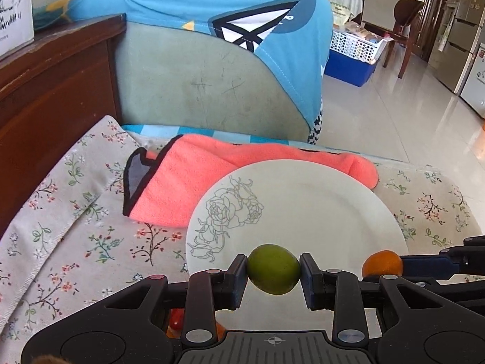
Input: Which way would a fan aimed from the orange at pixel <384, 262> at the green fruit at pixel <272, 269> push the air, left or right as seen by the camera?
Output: left
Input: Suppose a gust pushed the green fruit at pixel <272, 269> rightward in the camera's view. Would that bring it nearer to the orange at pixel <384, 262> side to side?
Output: yes
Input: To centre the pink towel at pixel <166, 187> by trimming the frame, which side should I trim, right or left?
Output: right
